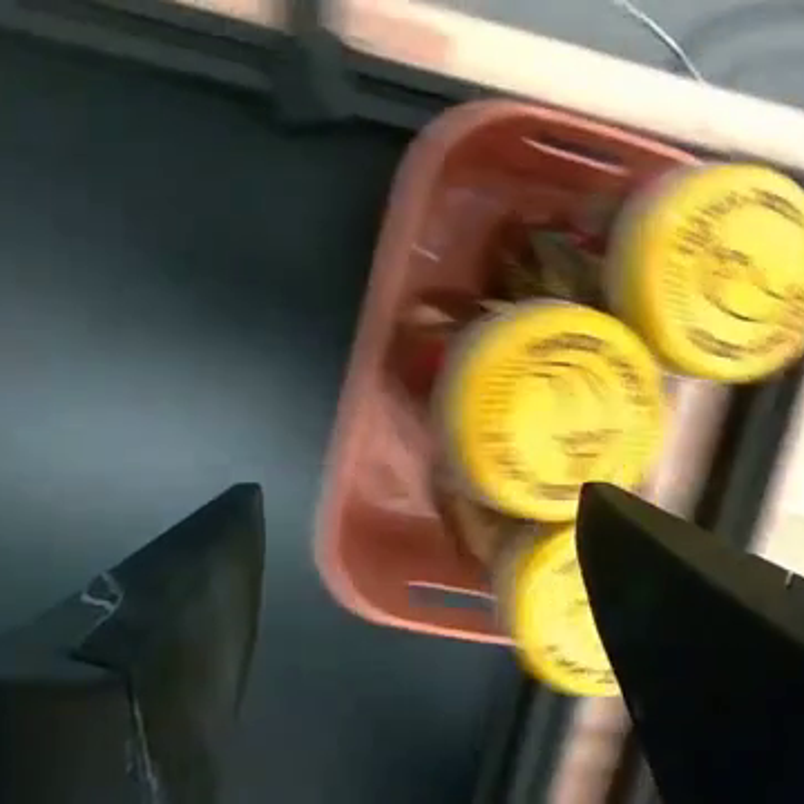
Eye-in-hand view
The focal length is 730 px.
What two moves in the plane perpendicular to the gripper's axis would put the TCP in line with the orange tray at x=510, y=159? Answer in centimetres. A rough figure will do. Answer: right: 3, up: 5
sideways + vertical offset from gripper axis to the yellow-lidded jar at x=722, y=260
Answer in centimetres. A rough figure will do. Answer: right: 7, up: 3
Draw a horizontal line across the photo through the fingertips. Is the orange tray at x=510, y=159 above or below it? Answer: above
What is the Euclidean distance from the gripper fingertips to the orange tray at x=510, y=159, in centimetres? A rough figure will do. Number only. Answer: 15
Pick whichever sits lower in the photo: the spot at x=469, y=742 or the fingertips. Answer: the spot at x=469, y=742
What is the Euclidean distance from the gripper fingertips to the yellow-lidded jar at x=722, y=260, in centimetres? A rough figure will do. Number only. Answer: 10
